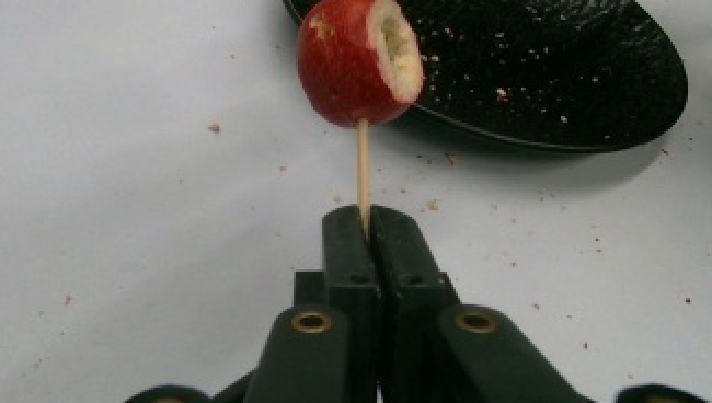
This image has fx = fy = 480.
**Question:** How far into the scene is pixel (242,340), counting from the camera? Say it as you would aloud.
**Answer:** five inches

**Question:** Pixel (426,215) — depth? Say it as you would aloud.
**Answer:** seven inches

**Question:** How far apart are pixel (242,340) and pixel (610,73) in real space, point to point? Say it as you would aloud.
**Answer:** nine inches

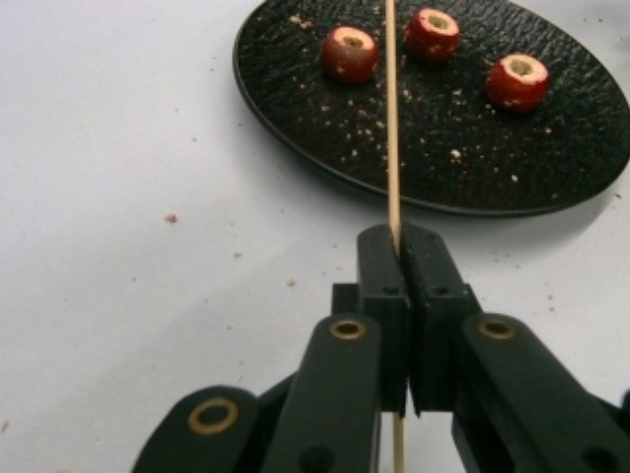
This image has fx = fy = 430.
**Question:** How far into the scene is pixel (542,337), counting from the camera? Say it as you would aloud.
**Answer:** six inches

**Question:** Pixel (172,282) — depth? Say it as you would aloud.
**Answer:** six inches

**Question:** How far apart are pixel (410,257) and pixel (50,306) in real space, point to point? Say it as you would aloud.
**Answer:** five inches

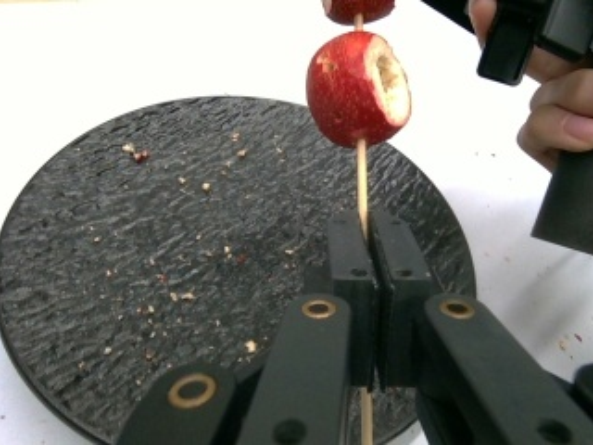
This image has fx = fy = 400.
**Question:** How far into the scene is the dark round plate at (115,279), counting from the camera? Say it as you would aloud.
**Answer:** seven inches

**Question:** Pixel (299,290) — depth? Say it as you would aloud.
**Answer:** seven inches

**Question:** How far apart are pixel (164,310) and pixel (406,375) in real space, point to point? Say it as you would aloud.
**Answer:** five inches

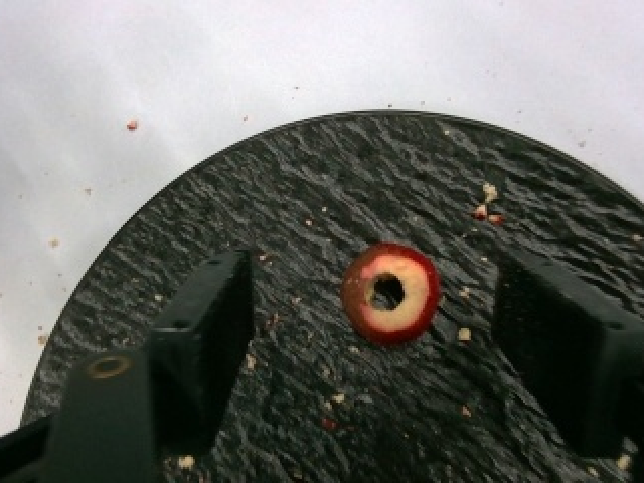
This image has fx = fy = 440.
**Question:** How far into the scene is the round black textured plate at (562,212), counting from the camera? Say it as you would aloud.
**Answer:** five inches

**Question:** Pixel (51,238) — depth? Say it as you would aloud.
**Answer:** seven inches

**Question:** How far apart are the red cored fruit slice at (391,292) and pixel (73,51) in real space, point to point? Say it as you would aloud.
**Answer:** seven inches

